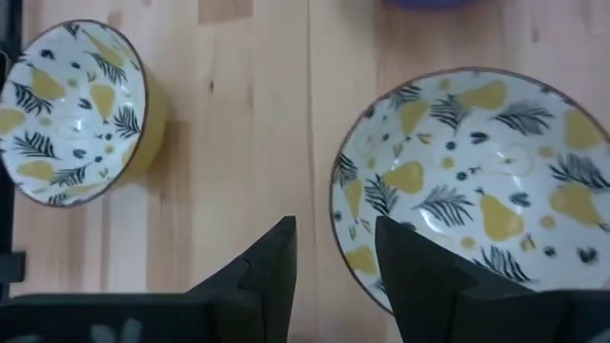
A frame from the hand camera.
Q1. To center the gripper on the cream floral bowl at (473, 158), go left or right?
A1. Right.

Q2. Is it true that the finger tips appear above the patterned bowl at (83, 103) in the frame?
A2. No.

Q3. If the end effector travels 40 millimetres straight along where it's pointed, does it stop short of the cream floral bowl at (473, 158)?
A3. Yes.

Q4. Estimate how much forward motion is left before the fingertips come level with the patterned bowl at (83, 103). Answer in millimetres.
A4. Around 149 millimetres.

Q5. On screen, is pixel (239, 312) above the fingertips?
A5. No.

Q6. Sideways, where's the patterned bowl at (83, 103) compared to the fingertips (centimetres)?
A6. Left 18.6 centimetres.

